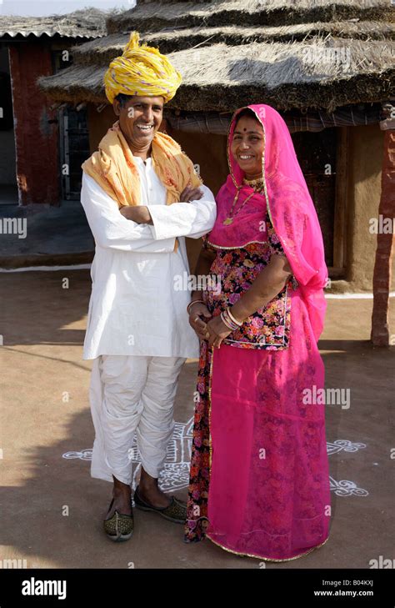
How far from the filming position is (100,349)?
10.7 feet

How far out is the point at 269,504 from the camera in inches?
125

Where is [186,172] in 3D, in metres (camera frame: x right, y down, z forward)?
(-0.05, -0.59, 3.35)

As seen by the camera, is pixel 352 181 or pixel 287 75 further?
pixel 352 181

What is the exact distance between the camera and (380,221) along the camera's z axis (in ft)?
21.7

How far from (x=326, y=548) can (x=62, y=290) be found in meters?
5.84

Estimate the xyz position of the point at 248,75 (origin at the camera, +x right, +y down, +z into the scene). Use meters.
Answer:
(0.46, -2.07, 6.79)

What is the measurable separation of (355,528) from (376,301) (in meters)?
3.39

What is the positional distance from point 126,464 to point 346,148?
576 cm

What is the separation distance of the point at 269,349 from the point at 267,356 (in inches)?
1.5

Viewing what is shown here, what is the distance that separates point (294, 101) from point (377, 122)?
3.60ft

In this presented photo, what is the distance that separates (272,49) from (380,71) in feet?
4.39

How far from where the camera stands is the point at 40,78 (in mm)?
9648

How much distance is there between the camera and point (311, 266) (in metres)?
3.07

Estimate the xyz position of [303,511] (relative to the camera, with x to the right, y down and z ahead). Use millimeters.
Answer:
(463, 905, 3266)

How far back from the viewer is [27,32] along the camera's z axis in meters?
11.5

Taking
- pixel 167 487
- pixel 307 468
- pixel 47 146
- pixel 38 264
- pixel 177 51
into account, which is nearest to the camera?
pixel 307 468

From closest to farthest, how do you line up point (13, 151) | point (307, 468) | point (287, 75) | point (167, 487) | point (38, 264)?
point (307, 468) < point (167, 487) < point (287, 75) < point (38, 264) < point (13, 151)

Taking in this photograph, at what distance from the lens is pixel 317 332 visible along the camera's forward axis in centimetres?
329

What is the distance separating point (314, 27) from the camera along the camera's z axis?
24.3 ft

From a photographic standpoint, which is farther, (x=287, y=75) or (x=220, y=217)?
(x=287, y=75)

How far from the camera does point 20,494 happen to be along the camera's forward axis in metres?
3.89

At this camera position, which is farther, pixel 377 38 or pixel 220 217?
pixel 377 38
